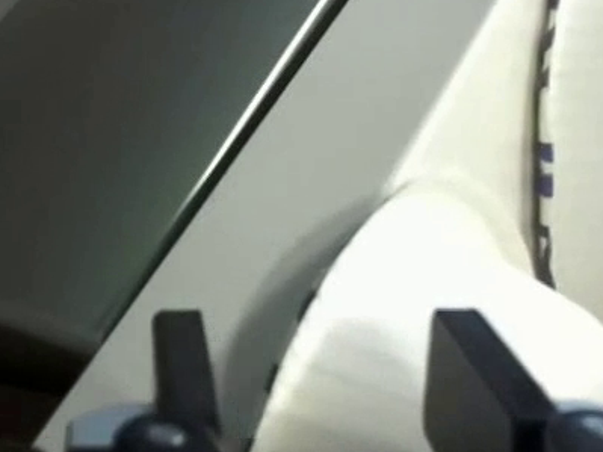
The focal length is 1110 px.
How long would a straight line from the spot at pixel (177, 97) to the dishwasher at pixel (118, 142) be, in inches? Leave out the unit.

0.7

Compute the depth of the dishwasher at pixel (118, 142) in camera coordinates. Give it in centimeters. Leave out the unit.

25.7

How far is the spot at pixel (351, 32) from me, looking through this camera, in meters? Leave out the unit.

0.270

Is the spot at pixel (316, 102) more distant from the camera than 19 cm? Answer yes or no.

Yes

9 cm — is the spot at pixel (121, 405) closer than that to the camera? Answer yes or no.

No

